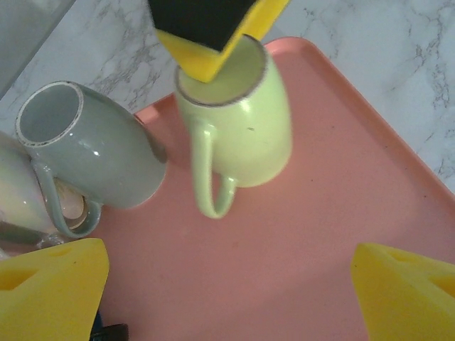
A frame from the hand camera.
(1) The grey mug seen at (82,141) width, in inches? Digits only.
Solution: 3.2
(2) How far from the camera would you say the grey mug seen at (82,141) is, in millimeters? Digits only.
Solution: 181
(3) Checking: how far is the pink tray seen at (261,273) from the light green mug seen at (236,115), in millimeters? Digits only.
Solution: 124
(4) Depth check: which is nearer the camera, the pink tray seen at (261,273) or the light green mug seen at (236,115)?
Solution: light green mug
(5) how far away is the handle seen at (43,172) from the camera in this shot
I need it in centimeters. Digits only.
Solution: 18.8
